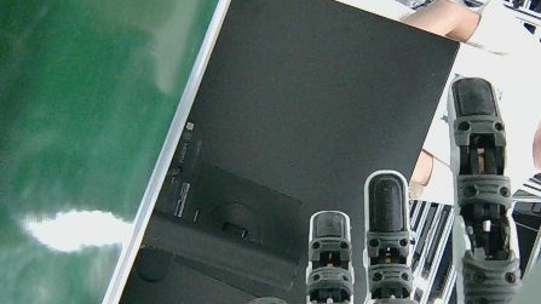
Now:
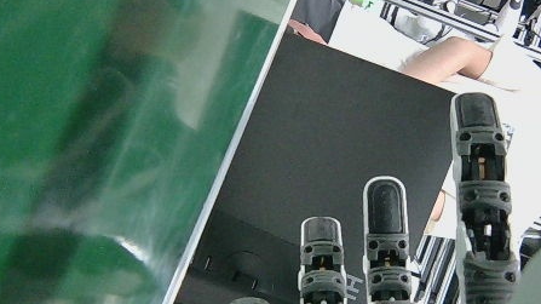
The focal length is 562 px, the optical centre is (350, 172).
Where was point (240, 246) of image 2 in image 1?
[229, 198]
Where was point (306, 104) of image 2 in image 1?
[291, 52]
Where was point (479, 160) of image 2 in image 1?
moved
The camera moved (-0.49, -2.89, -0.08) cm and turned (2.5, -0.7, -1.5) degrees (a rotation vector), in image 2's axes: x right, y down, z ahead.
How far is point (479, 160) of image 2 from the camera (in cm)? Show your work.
Same point in image 1: it moved, so can't triangulate
Depth by eye ≈ 17.7 cm
